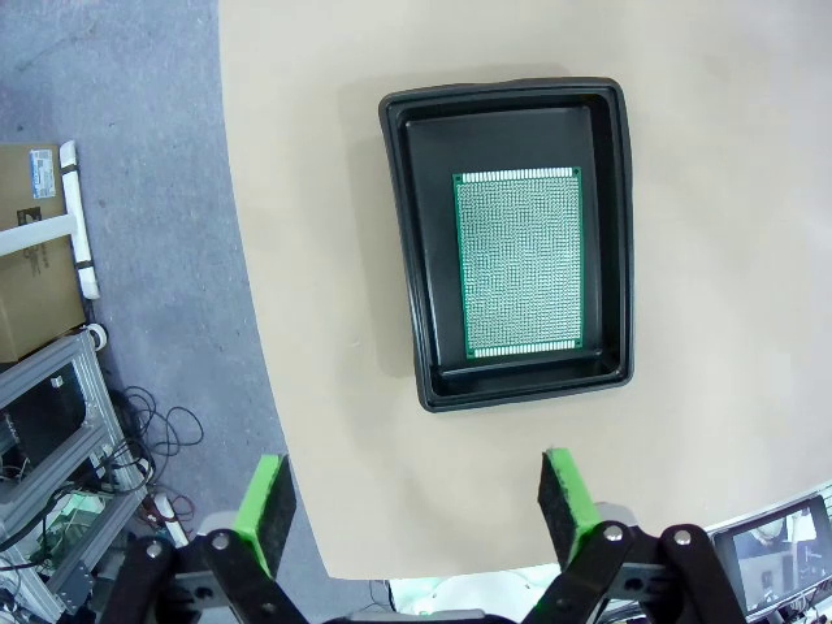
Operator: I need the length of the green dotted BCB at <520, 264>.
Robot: It comes to about 12.0 centimeters.
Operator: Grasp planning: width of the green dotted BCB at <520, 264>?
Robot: 7.8 centimeters or so.
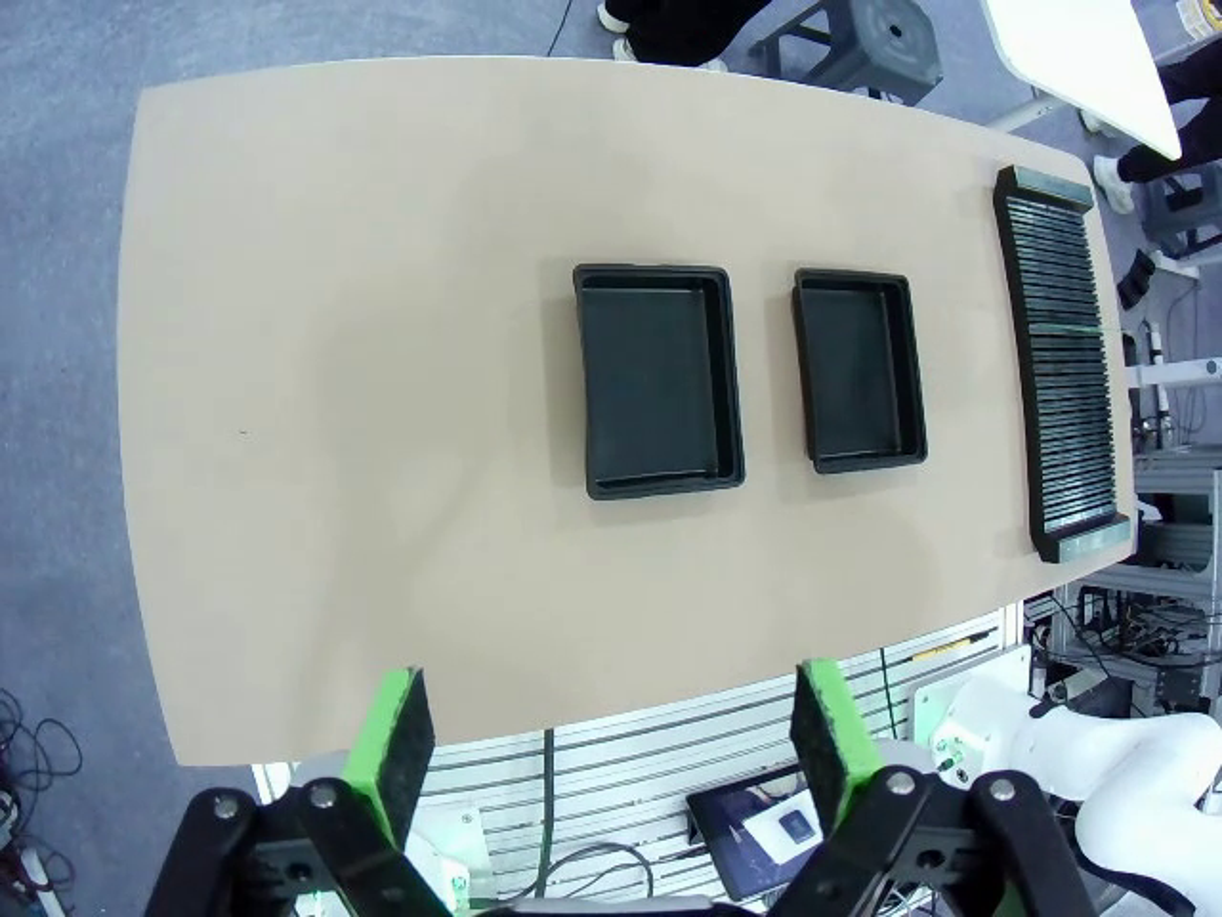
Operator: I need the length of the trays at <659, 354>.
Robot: It comes to about 19.0 centimeters.
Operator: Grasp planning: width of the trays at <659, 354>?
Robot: 13.0 centimeters or so.
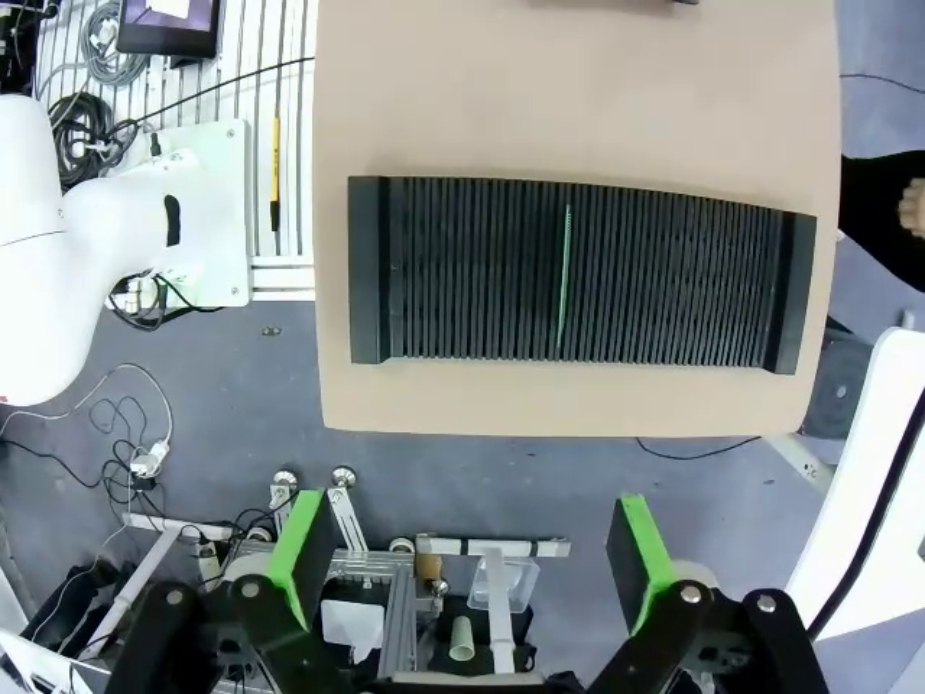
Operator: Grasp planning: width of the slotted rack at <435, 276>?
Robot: 17.9 centimeters or so.
